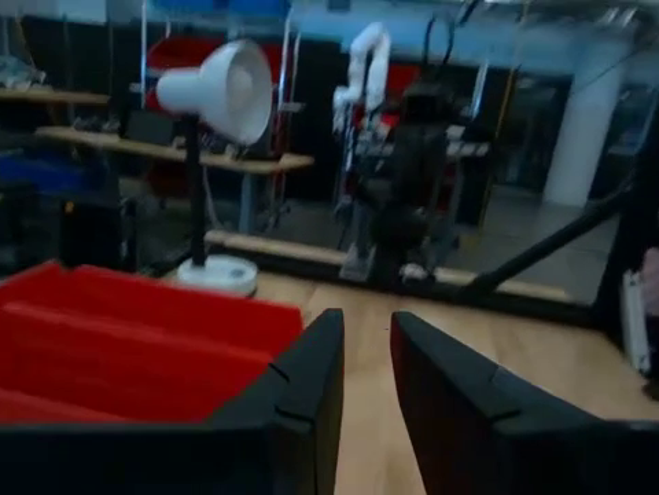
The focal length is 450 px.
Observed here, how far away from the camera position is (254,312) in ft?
1.490

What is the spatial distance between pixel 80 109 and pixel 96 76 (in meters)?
0.363

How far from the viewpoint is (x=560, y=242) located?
2.329 ft

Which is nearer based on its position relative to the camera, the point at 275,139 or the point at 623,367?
the point at 623,367

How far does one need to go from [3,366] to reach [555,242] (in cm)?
73.9

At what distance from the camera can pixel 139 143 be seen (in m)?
2.859

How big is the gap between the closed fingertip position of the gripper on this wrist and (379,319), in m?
0.577

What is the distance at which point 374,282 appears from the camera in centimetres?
77.8

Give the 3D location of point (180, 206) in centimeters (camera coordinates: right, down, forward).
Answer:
(-125.1, -34.0, 371.9)

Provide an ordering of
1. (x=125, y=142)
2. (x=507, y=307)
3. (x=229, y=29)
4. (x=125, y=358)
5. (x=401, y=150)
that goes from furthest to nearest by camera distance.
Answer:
1. (x=229, y=29)
2. (x=125, y=142)
3. (x=507, y=307)
4. (x=401, y=150)
5. (x=125, y=358)

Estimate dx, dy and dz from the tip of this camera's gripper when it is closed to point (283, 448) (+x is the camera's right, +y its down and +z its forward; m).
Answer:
(-0.013, -0.004, -0.074)

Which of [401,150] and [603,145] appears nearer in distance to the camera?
[401,150]

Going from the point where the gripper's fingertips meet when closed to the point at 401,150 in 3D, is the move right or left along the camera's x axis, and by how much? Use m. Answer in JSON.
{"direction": "right", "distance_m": 0.082}

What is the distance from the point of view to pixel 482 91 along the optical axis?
3.676 metres

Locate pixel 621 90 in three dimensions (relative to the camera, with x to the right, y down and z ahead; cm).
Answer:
(234.0, -126.1, 356.1)

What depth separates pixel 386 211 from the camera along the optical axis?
2.325 feet

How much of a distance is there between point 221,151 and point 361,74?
982mm

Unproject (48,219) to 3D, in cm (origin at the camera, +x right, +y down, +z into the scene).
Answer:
(-154.4, -15.5, 241.2)

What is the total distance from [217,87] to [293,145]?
316.5 centimetres

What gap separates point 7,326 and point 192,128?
14.79 inches

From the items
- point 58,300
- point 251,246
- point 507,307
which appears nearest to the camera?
point 58,300

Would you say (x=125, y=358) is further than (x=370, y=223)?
No

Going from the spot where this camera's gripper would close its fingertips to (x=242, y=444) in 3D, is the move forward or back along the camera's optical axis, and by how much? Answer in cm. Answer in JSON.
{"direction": "back", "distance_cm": 7.6}

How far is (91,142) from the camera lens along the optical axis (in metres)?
2.836

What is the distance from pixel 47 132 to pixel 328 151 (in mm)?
2051

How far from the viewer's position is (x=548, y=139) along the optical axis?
12.262ft

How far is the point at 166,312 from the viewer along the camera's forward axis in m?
0.468
